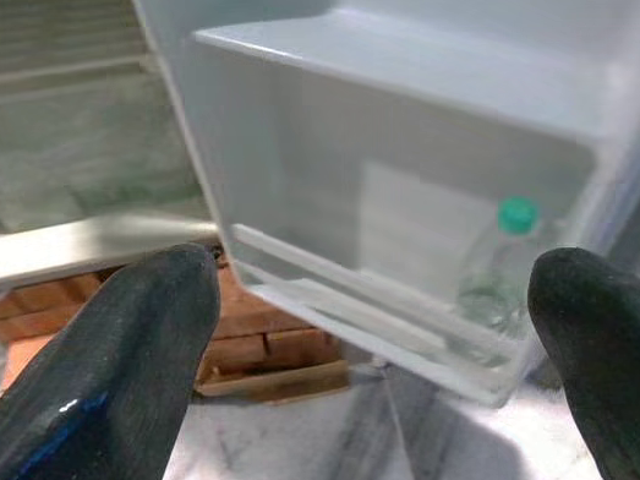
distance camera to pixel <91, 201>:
81 centimeters
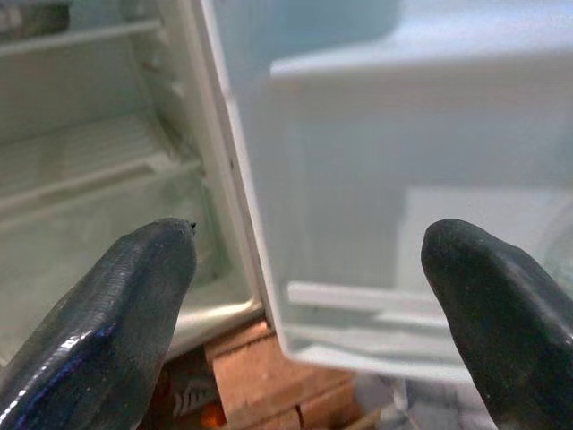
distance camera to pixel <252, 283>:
57 centimeters
